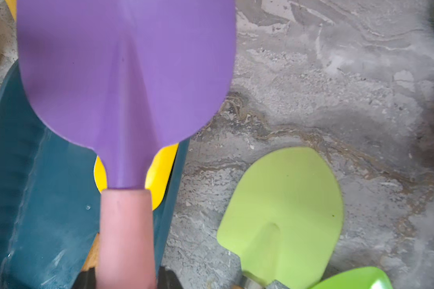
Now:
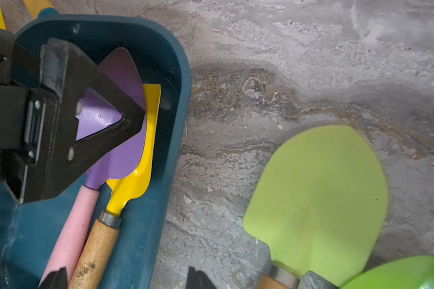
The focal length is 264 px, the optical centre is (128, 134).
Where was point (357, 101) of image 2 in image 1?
[319, 126]
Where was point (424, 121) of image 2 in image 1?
[375, 145]
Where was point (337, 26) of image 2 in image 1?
[303, 55]
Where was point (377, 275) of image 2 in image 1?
[332, 284]
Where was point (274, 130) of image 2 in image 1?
[247, 149]
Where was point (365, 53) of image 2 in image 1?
[327, 81]
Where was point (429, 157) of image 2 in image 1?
[379, 177]
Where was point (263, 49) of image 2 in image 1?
[238, 74]
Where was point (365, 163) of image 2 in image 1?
[324, 182]
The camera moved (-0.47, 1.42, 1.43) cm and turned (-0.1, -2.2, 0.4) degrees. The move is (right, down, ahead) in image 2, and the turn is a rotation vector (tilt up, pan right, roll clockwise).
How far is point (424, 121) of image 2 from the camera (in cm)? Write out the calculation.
Match in image 1: (375, 145)
Lens distortion: small
Corrected for the turn = (375, 145) rotated by (0.1, 2.2, -0.4) degrees = (395, 143)
Parallax in x = 395 - 424 = -29 px
Pixels from centre = 395 - 128 = 267 px
Depth = (focal length * move right - pixels from centre * move ahead) / parallax = (264 * (-0.47) - 267 * 1.43) / (-29) = (-124.08 - 381.81) / (-29) = -505.89 / (-29) = 17.4 cm
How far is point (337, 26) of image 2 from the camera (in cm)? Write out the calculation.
Match in image 1: (303, 55)
Lens distortion: small, but non-square pixels can throw off triangulation
Estimated depth: about 20.4 cm
